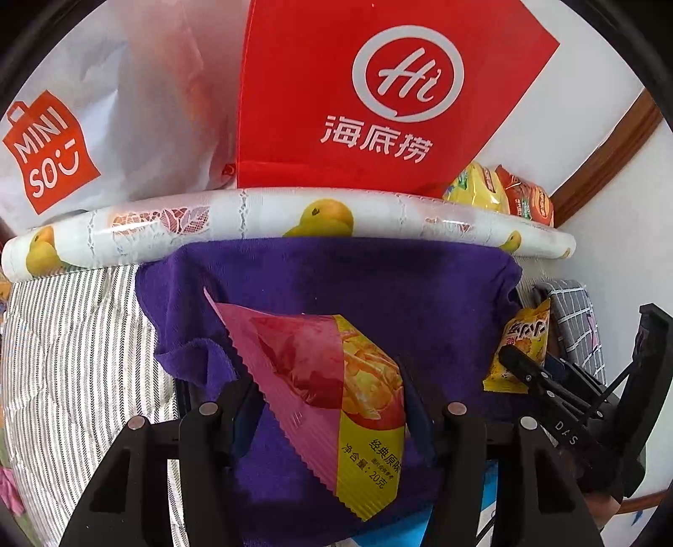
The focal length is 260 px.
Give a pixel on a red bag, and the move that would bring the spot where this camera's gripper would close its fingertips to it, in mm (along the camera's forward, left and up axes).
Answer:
[379, 97], offset (16, -34, 176)

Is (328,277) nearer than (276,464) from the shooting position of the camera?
No

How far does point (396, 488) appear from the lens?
7.1 cm

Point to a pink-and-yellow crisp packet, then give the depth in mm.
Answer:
[337,379], 91 mm

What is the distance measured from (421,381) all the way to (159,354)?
0.466 ft

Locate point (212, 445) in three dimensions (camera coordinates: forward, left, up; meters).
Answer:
(0.060, 0.035, -0.045)

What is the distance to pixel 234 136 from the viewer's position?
0.216m

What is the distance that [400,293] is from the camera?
0.750 ft

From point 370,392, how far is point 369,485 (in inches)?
1.39

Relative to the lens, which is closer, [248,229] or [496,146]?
[248,229]

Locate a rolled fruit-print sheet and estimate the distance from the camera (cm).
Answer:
(293, 218), 17.4 cm

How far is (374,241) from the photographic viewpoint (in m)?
0.206

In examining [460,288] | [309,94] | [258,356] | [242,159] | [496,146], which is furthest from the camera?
[496,146]

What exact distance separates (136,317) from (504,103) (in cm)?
35.6

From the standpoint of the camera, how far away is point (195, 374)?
0.134 m

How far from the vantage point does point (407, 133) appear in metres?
0.178

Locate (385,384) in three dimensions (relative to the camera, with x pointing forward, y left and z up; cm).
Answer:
(9.2, -2.0, -3.4)

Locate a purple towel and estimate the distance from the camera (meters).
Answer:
[379, 285], 0.225 meters

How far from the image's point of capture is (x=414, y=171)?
0.220 m

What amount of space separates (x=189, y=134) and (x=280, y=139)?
7.5 cm

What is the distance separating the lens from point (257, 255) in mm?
180

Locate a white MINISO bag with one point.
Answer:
(62,156)
